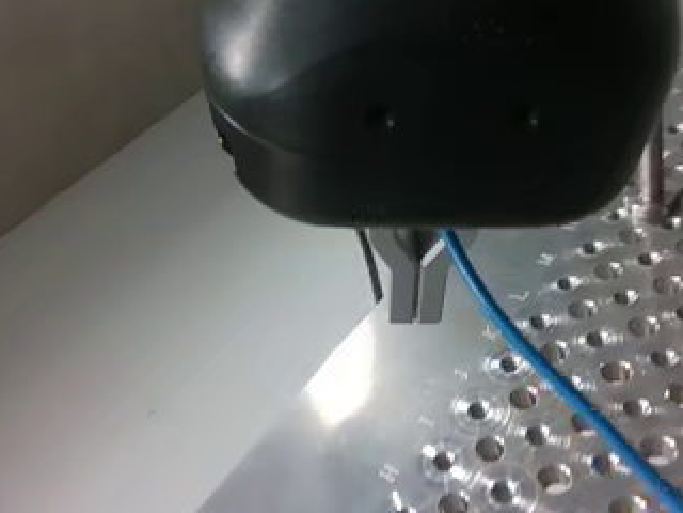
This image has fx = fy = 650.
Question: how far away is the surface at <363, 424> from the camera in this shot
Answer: 0.209 m

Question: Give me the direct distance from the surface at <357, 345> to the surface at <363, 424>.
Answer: 0.036 m

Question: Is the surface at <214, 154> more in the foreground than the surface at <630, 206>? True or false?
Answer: false

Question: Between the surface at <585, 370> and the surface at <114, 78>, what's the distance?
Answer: 2.295 m

